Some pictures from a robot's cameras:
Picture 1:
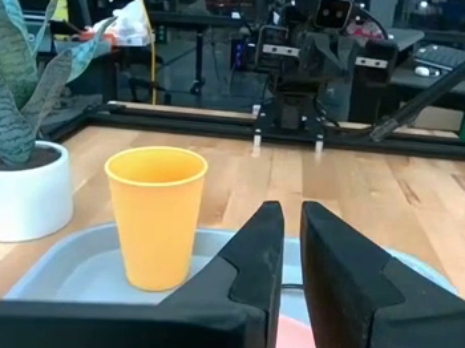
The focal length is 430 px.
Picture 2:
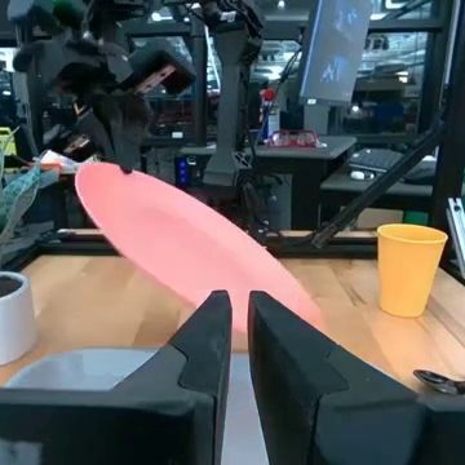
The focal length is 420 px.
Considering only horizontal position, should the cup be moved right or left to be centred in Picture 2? Left
